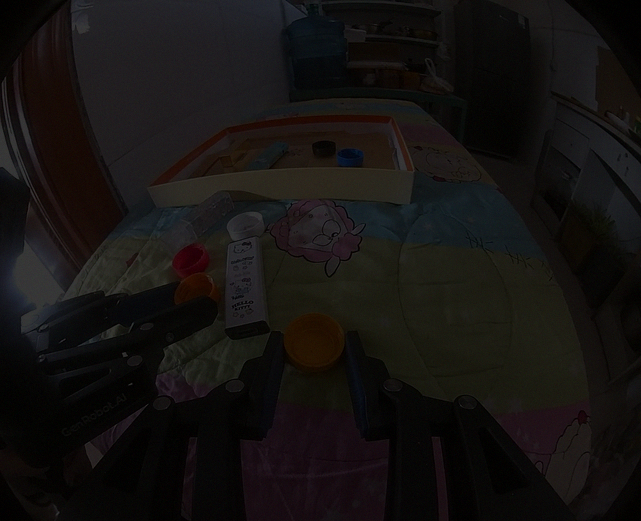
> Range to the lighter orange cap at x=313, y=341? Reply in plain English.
From the lens, the lighter orange cap at x=313, y=341 is about 12.0 cm away.
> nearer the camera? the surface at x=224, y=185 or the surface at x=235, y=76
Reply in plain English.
In the depth comparison of the surface at x=224, y=185 and the surface at x=235, y=76, the closer one is the surface at x=224, y=185.
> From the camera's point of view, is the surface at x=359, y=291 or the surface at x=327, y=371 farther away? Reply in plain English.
Ranking the surface at x=327, y=371 and the surface at x=359, y=291 by depth, the farther comes out as the surface at x=359, y=291.
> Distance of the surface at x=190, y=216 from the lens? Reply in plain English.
The surface at x=190, y=216 is at a depth of 20.3 cm.
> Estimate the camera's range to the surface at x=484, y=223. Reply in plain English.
In camera coordinates, the surface at x=484, y=223 has a depth of 18.7 cm.
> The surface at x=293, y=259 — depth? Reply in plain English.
The surface at x=293, y=259 lies at roughly 17.5 cm from the camera.
